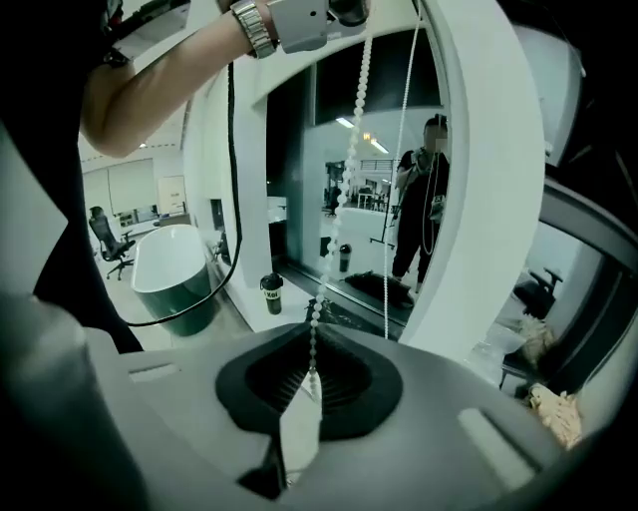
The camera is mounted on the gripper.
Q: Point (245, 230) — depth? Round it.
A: 70 cm.
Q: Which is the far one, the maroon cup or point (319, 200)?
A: I can't tell, because I don't see any maroon cup.
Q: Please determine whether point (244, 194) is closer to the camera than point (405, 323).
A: No.
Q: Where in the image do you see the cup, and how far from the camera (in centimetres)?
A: (268, 292), 58 cm
